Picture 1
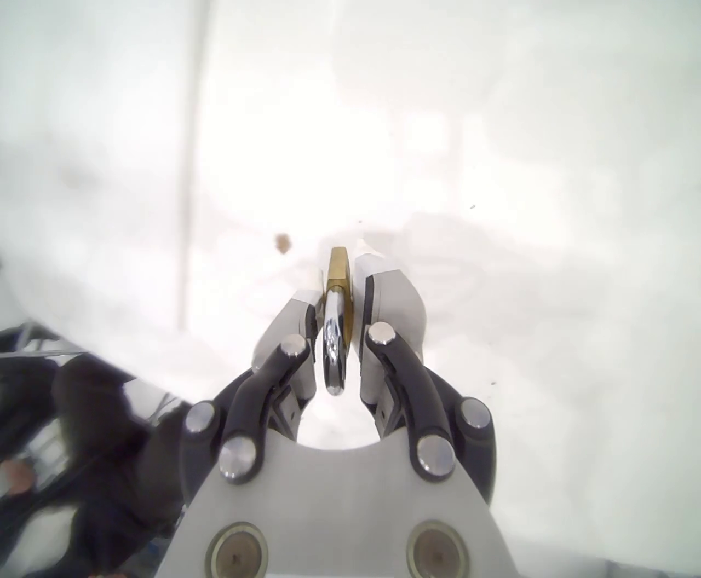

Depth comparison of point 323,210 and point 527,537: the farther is point 527,537.
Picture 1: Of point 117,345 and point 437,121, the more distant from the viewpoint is point 117,345.
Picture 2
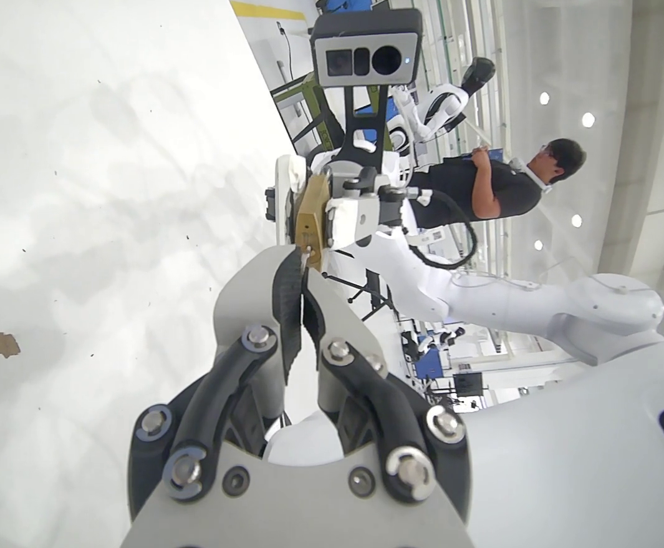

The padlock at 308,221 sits 131 mm from the camera.
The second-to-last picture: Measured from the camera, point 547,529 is 227 mm away.
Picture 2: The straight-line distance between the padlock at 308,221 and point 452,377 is 5327 mm.
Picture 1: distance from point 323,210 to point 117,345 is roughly 312 mm
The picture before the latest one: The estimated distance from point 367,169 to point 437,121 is 38 mm.
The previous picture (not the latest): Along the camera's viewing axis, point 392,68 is 112 mm out.
